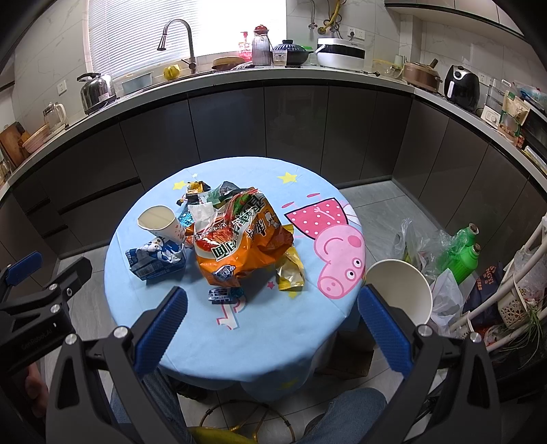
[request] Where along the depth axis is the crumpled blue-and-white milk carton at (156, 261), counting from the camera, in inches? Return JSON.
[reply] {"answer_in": 12.4}
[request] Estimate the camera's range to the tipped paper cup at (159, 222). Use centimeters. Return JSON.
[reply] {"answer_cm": 34.1}
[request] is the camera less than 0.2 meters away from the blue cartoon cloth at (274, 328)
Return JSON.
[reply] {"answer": false}
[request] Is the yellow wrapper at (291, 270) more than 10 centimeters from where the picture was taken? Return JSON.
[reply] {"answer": true}
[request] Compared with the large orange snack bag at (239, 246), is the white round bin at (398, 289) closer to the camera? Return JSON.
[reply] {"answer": false}
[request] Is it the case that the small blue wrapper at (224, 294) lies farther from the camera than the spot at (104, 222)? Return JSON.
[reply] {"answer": false}
